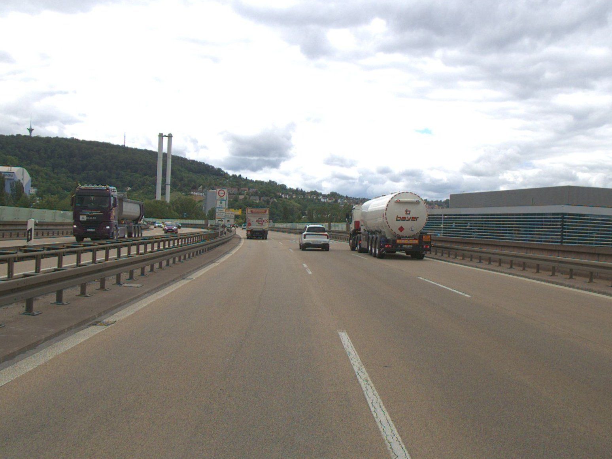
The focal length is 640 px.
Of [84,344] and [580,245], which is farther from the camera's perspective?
[580,245]

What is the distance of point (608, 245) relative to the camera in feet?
67.0

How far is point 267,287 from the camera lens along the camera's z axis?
16456 mm

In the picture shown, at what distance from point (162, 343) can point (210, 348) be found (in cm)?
67

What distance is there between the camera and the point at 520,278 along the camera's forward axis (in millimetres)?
20938

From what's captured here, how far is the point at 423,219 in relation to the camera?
106ft

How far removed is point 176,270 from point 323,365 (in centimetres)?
1407

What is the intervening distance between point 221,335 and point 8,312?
355 cm

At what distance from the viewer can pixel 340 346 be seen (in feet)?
27.5

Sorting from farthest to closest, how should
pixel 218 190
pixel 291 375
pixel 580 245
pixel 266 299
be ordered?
pixel 218 190
pixel 580 245
pixel 266 299
pixel 291 375

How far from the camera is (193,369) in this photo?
6.89m

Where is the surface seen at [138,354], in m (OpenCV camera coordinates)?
(-1.98, 1.42, 7.54)

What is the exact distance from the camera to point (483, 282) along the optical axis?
1932 cm

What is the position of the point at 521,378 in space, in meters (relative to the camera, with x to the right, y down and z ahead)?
(2.30, 1.51, 6.86)

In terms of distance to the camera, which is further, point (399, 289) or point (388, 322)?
point (399, 289)

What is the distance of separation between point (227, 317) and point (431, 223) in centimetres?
2292

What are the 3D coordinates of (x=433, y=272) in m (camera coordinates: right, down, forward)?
(4.58, 1.49, 23.00)

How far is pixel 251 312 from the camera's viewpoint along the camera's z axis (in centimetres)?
1152

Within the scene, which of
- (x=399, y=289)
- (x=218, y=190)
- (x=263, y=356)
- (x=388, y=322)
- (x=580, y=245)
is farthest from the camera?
(x=218, y=190)

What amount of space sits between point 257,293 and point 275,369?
7903 mm

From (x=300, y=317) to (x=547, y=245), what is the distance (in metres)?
16.8

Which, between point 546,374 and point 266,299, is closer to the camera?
point 546,374

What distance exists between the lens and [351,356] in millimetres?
7707
